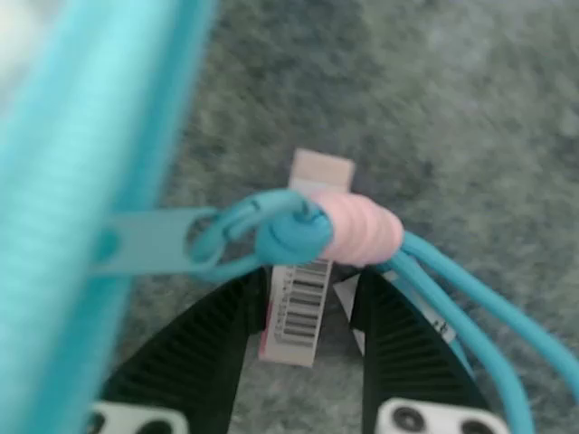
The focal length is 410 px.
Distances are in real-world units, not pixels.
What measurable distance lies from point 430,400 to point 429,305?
0.155 feet

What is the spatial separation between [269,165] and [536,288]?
0.09 m

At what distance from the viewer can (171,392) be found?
0.269ft

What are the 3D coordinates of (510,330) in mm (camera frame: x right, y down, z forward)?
(69, 36, 132)

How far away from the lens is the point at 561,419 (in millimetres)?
132

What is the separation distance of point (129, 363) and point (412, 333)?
0.07m

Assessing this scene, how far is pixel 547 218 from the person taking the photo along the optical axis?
128mm

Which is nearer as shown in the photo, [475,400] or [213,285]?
[475,400]

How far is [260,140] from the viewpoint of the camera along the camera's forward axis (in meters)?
0.13

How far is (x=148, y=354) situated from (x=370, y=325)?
0.05 meters

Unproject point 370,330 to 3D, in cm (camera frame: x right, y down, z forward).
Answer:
(1.8, 2.8, 10.3)

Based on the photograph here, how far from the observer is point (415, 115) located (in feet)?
0.41

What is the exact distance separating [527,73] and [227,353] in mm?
118

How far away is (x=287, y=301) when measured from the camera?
132mm

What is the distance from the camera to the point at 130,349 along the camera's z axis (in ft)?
0.46

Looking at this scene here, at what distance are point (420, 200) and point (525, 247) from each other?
0.04 metres

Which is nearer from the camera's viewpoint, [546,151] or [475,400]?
[475,400]

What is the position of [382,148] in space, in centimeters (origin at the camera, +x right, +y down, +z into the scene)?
(2.6, -2.1, 12.6)

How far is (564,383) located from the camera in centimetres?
13.1

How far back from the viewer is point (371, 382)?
0.09 metres

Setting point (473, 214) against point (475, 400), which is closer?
point (475, 400)
